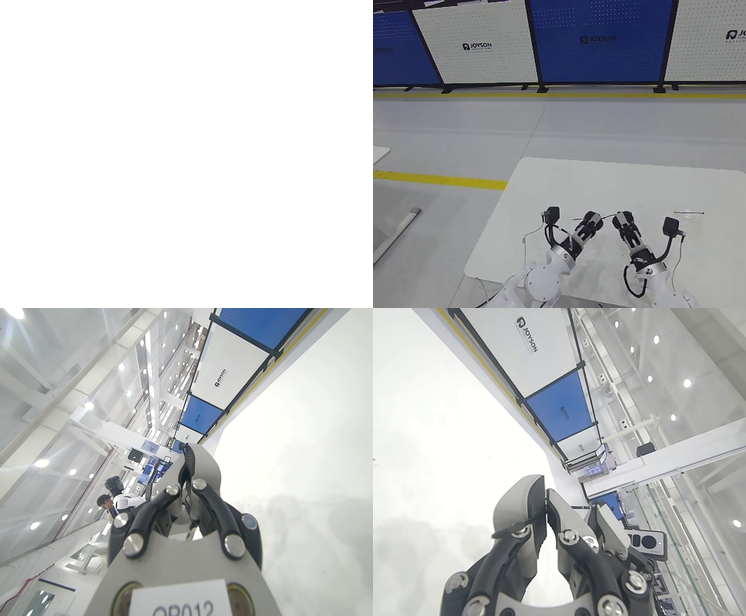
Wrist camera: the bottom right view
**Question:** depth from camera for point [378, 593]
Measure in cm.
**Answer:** About 11.4 cm.

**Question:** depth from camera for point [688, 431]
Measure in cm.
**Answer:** About 459.0 cm.

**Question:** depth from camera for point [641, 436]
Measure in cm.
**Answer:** About 553.1 cm.

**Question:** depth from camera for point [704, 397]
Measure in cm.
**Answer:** About 403.8 cm.

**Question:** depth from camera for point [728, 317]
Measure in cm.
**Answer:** About 318.4 cm.

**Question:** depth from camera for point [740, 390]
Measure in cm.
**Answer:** About 341.0 cm.

